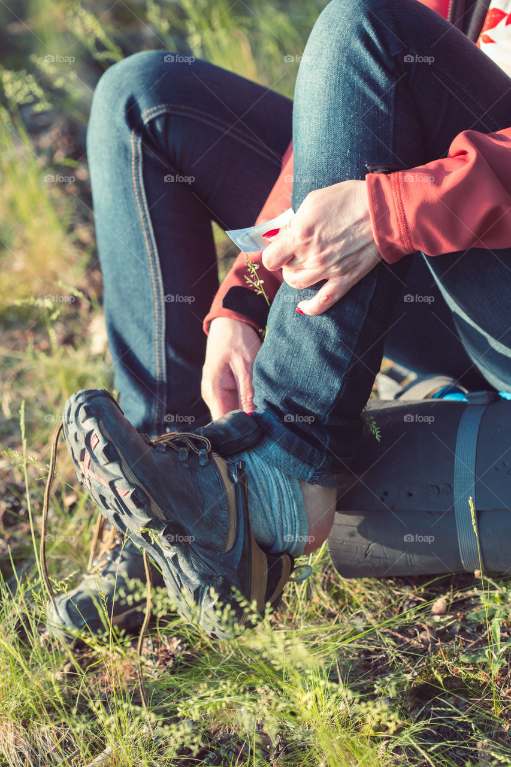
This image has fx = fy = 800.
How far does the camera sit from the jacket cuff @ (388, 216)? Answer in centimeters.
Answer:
The depth is 76 centimeters.
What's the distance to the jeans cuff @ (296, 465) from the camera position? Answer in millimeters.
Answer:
Roughly 826 millimeters.
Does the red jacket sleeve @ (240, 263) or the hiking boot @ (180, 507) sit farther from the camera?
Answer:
The red jacket sleeve, it's more distant.
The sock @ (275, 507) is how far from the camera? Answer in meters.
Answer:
Depth: 0.84 meters.
